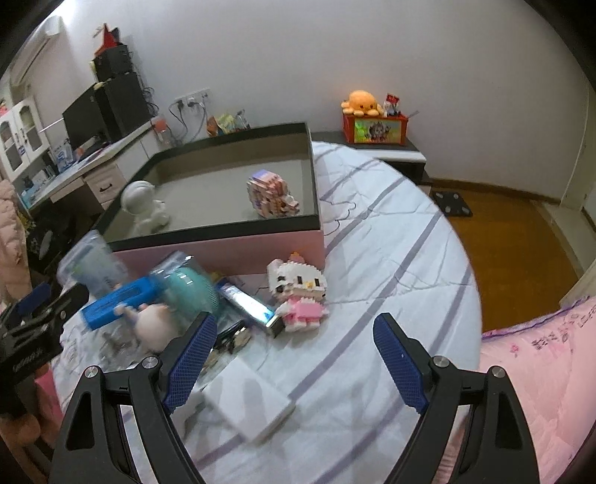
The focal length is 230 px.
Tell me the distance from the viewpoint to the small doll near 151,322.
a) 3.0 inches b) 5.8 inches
b

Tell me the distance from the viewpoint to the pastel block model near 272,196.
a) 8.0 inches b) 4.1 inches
a

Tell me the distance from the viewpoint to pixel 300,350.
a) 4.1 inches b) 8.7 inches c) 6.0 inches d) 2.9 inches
c

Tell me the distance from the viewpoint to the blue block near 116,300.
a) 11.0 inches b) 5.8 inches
b

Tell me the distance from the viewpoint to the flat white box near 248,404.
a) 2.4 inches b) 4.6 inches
b

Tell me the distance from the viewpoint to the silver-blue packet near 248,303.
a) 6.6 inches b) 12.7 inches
a

